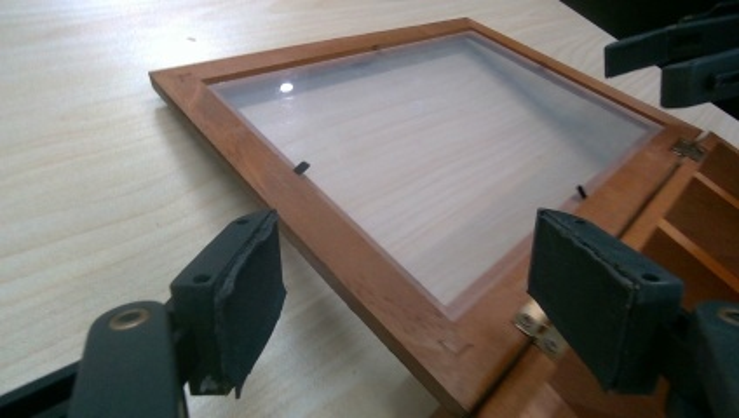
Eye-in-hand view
Q: Can you tell how much farther the camera is from point [410, 20] than from point [513, 183]?
A) 20.1 cm B) 7.2 cm C) 14.3 cm D) 10.2 cm
A: D)
Q: What depth does the camera see point [589, 56] at?
A) 21.6 cm B) 138.9 cm C) 74.7 cm D) 40.2 cm
A: D)
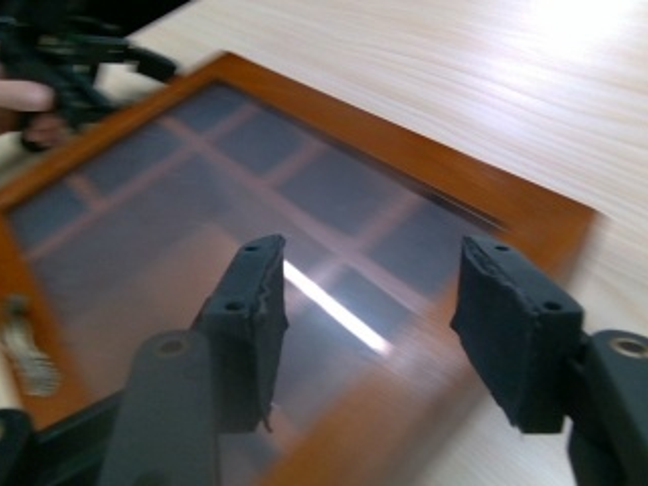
Q: Can you tell how much farther the camera is from point [229, 75] than from point [134, 213]?
A) 5.8 cm B) 1.3 cm C) 2.8 cm
A: A)
Q: What depth does the camera see point [531, 448] at?
A) 7.7 cm B) 16.8 cm C) 5.2 cm D) 11.4 cm
A: B)
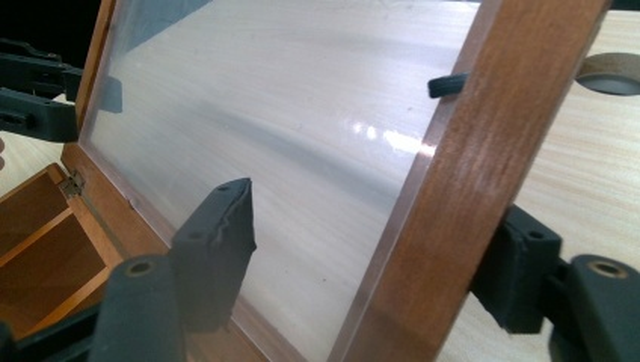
Q: Can you tell how much farther the camera is from point [68, 248] than from point [506, 315]?
A) 19.2 cm B) 12.0 cm C) 7.5 cm D) 4.7 cm
A: B)
Q: What depth does the camera see point [461, 192] at?
A) 11.7 cm B) 3.4 cm C) 1.8 cm D) 6.3 cm
A: D)
